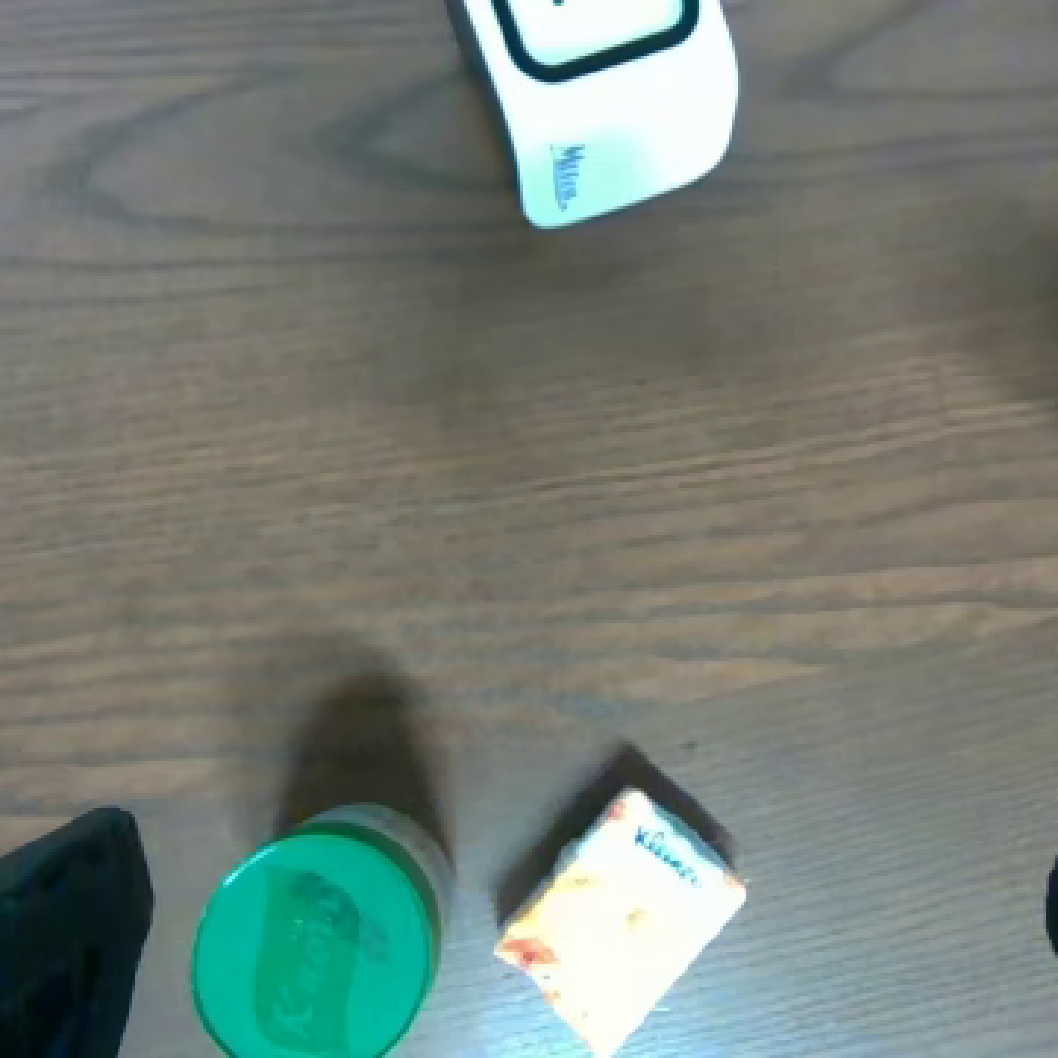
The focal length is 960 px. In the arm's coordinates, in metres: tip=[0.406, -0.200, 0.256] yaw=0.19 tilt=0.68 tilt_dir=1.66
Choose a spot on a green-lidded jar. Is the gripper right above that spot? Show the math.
Green-lidded jar: pixel (321, 924)
Where the gripper would land: (524, 777)
Offset right in the image ~ -0.056 m
Offset up in the image ~ -0.037 m
Image right, in the arm's axes = (cos(yaw), sin(yaw)) = (cos(0.19), sin(0.19)) = (0.982, 0.189)
Image up, in the arm's axes = (-sin(yaw), cos(yaw)) = (-0.189, 0.982)
Move = offset right * image right + offset up * image up = -0.056 * (0.982, 0.189) + (-0.037) * (-0.189, 0.982) = (-0.048, -0.047) m
Target = tip + move = (0.406, -0.200) + (-0.048, -0.047) = (0.358, -0.247) m
Length of the move = sqrt((-0.048)**2 + (-0.047)**2) = 0.067 m
Lined up (within 0.02 m)? 0.067 >= 0.02, so no
